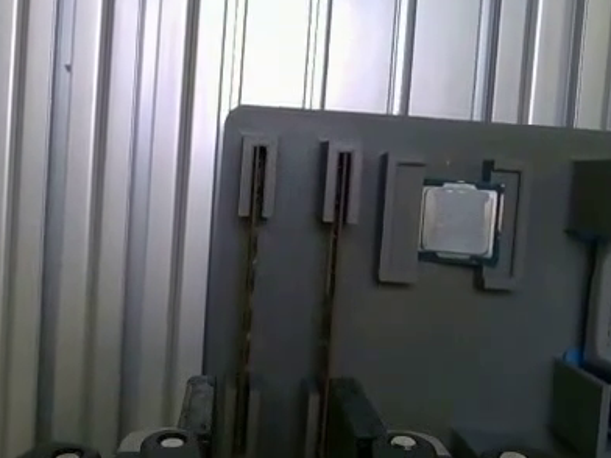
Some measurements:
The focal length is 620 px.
distance camera the processor chip near (457, 217)
Give it in centimetres.
=> 28.4 centimetres
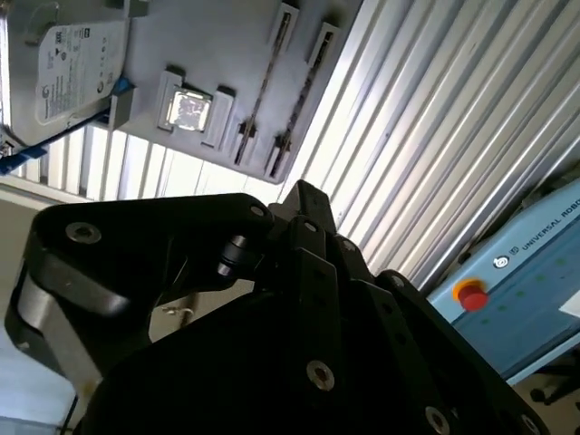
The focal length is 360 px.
distance camera the spot at pixel (536, 113)
Give it in centimetres.
=> 34.2 centimetres
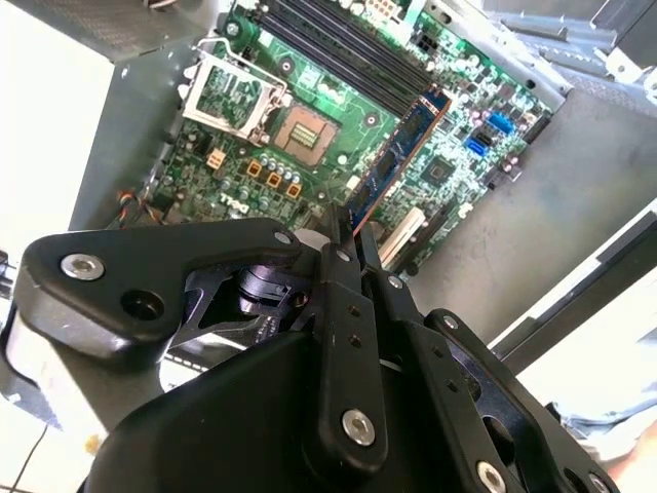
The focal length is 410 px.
distance camera the ram near (395, 158)
Give it in centimetres.
=> 14.4 centimetres
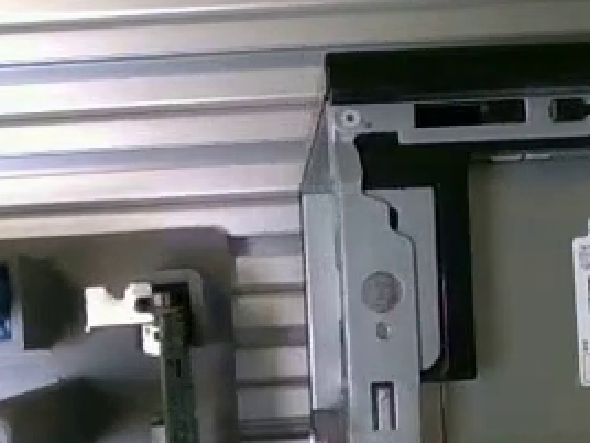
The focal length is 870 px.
distance camera the spot at pixel (53, 305)
Give it in centimetres.
=> 36.2 centimetres
